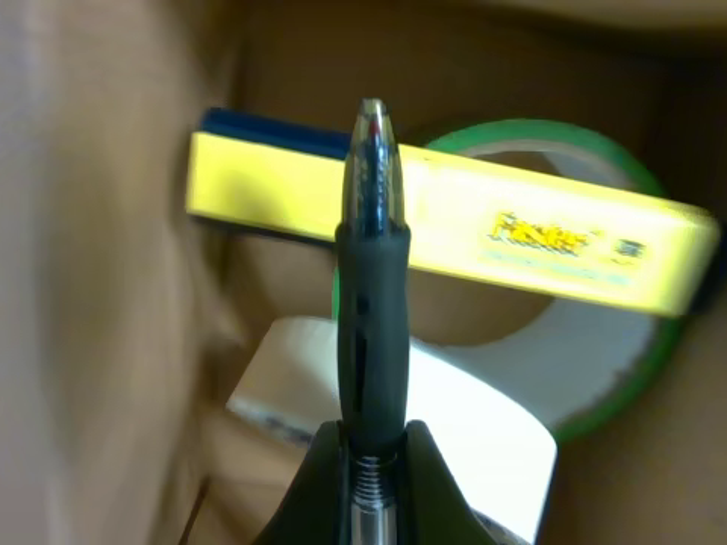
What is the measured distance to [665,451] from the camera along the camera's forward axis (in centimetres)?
12.1

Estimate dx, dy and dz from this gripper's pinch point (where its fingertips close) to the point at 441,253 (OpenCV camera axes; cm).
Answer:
(1.4, -3.8, 0.7)

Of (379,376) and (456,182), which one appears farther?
(456,182)

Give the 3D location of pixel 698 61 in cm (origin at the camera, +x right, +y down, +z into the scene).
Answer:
(9.3, -5.9, 13.2)

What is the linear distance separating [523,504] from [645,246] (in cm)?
7.1

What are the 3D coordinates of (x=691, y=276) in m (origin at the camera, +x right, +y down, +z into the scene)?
(0.072, 0.001, 0.104)

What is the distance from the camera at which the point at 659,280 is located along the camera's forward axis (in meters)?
0.104

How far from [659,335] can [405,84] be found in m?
0.102

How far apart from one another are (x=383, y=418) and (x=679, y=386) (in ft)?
0.290

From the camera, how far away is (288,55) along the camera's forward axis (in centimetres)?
14.9

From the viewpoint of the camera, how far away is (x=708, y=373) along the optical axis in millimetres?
113

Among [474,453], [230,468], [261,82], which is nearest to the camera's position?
[474,453]

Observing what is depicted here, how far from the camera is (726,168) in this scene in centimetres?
11.8

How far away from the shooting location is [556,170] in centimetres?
11.0

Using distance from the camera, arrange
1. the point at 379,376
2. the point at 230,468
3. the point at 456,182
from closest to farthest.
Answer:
the point at 379,376, the point at 456,182, the point at 230,468

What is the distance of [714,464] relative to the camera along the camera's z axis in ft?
0.351

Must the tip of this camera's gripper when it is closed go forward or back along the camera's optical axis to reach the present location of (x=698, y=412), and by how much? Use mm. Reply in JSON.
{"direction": "forward", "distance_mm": 18}

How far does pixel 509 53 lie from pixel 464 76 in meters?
0.015

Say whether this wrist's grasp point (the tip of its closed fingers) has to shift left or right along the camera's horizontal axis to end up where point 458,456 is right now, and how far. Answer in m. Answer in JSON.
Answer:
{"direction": "right", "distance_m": 0.021}

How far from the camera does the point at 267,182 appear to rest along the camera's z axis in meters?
0.096

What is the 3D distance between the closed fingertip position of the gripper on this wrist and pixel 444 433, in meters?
0.036

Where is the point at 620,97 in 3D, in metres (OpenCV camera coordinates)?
(0.081, -0.056, 0.152)

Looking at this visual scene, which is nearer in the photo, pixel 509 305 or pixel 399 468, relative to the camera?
pixel 399 468

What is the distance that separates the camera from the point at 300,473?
72mm

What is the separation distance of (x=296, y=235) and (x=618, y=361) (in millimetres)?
93

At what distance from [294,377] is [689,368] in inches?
4.02
